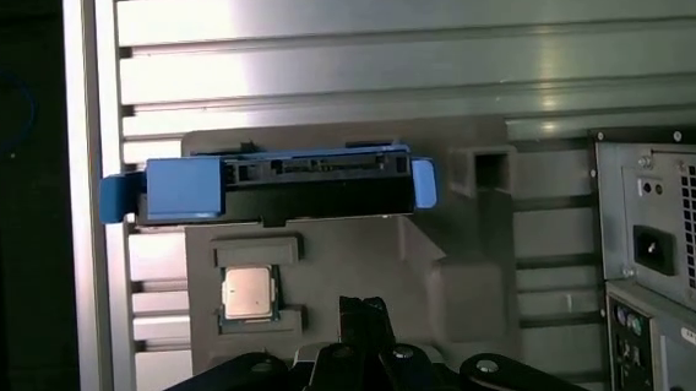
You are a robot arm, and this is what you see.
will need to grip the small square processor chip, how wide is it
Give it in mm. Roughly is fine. 34 millimetres
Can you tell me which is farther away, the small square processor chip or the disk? the small square processor chip
